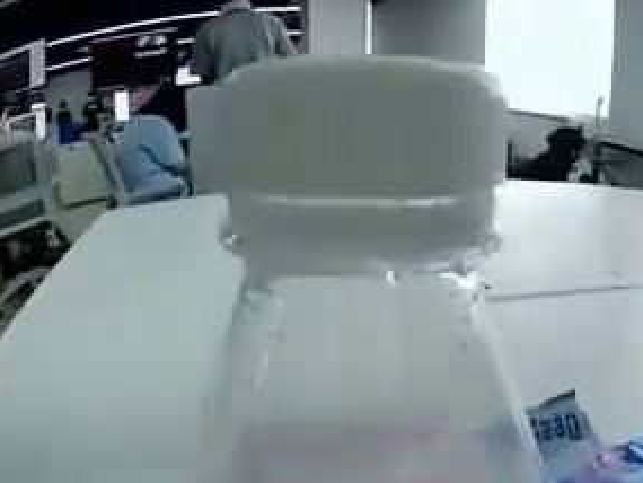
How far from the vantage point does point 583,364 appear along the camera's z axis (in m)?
0.327

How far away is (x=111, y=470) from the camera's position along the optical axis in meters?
0.239

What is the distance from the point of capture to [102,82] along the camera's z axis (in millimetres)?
2952

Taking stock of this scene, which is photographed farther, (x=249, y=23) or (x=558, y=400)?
(x=249, y=23)

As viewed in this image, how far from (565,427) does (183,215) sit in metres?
0.708

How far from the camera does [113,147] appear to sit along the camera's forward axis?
2266mm

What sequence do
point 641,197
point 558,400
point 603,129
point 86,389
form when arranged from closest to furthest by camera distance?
point 558,400
point 86,389
point 641,197
point 603,129

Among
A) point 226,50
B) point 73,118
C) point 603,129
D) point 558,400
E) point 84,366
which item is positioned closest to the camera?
point 558,400

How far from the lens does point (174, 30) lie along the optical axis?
9.923ft

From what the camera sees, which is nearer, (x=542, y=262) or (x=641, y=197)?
(x=542, y=262)

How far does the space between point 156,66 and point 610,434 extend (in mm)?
3361

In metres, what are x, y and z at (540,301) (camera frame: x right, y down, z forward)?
(0.217, 0.052, 0.438)

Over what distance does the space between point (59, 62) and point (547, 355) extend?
631.5 cm

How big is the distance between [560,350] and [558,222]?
1.460 ft

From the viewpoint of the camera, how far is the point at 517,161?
258.4 centimetres

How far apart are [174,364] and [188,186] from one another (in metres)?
2.042

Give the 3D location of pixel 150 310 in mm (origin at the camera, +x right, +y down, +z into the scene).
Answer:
(-170, 62, 448)

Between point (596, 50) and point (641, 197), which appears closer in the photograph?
point (641, 197)

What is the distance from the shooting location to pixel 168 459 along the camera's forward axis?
0.818ft

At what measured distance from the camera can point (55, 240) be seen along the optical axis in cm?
270.8

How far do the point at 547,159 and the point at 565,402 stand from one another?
2.529 metres

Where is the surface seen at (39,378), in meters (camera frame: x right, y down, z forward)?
(-0.240, 0.100, 0.340)

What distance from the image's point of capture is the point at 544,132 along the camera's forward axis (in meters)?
2.623
